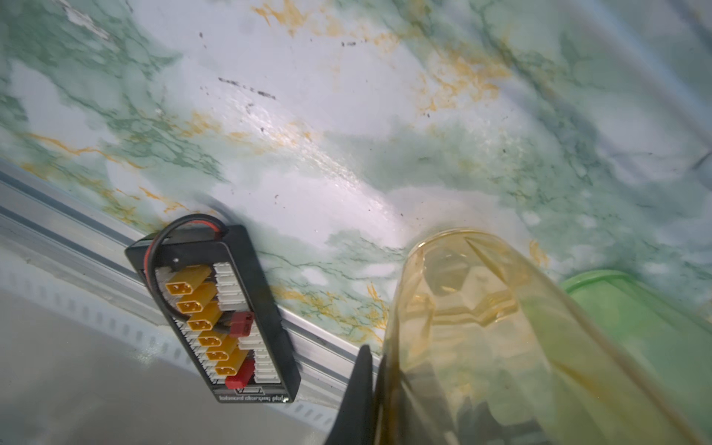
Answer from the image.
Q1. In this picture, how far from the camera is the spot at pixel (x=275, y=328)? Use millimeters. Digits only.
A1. 181

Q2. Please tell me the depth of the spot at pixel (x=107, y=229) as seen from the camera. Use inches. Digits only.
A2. 6.6

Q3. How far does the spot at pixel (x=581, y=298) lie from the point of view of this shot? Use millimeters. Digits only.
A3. 147

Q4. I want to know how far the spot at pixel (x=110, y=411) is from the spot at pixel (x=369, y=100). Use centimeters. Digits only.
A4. 42.8

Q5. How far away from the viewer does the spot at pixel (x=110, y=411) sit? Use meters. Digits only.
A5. 0.282

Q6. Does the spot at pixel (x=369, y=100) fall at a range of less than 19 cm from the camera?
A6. Yep.

